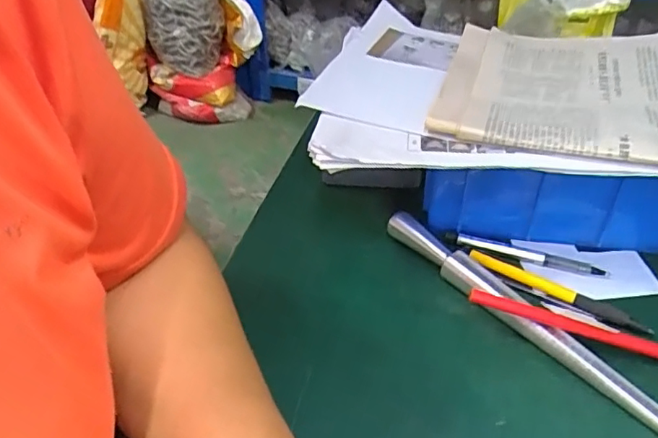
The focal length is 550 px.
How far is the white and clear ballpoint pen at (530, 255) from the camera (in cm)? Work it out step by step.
Edge pixels: (453, 238), (607, 274)
Real size across the line of sight ≈ 12.3 cm
Size in pixels = √((607 − 453)² + (274 − 238)²) = 158 px
Depth = focal length × real size / size in pixels = 550 × 12.3 / 158 = 42.8 cm
